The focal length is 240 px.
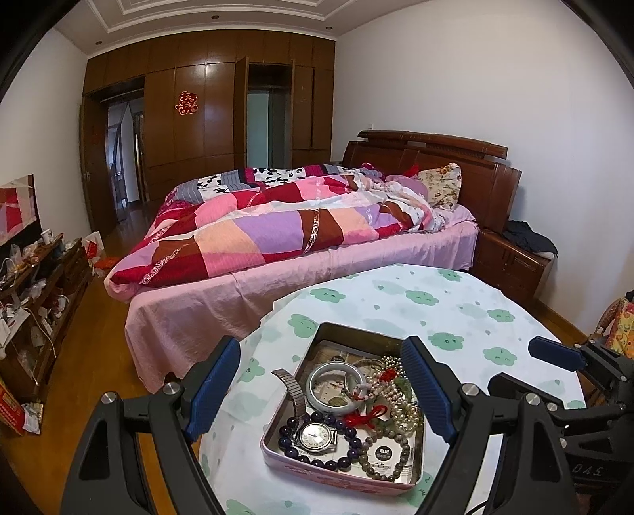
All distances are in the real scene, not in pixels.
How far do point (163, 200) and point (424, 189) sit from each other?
9.745 ft

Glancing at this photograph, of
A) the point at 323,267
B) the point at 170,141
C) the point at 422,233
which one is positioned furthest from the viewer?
the point at 170,141

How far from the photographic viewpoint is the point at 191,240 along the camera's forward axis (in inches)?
31.86

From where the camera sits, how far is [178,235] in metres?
0.873

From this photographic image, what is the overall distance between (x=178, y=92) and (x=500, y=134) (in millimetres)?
3403

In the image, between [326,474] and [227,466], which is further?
[227,466]

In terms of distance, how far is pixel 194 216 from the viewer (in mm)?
1005

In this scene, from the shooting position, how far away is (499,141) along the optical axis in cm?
128.0

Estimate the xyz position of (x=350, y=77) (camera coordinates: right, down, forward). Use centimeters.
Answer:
(43.0, -269.2, 254.5)

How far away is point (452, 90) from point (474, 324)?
2.210 meters

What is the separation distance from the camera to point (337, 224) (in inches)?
40.52

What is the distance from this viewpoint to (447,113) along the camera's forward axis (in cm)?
161.1

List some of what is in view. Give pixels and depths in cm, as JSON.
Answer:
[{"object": "tin", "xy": [421, 455], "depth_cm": 17.1}]

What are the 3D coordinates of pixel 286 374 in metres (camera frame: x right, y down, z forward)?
(-0.035, 0.107, 0.239)

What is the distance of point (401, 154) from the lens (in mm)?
2031

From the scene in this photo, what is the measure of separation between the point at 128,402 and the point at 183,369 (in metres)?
0.878

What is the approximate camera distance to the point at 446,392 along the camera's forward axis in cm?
7.3

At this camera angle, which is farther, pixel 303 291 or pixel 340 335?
pixel 303 291
